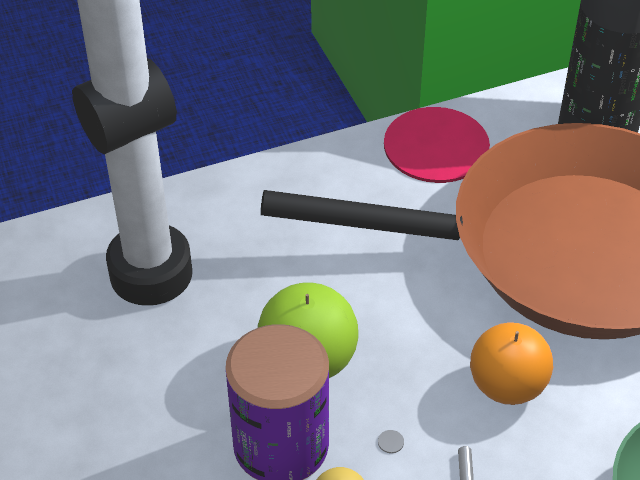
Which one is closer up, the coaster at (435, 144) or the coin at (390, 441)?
the coin
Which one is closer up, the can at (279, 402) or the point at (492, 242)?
the can at (279, 402)
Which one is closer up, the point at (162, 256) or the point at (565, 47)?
the point at (162, 256)
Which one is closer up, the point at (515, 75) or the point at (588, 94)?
the point at (588, 94)
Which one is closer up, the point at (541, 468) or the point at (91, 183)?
the point at (541, 468)
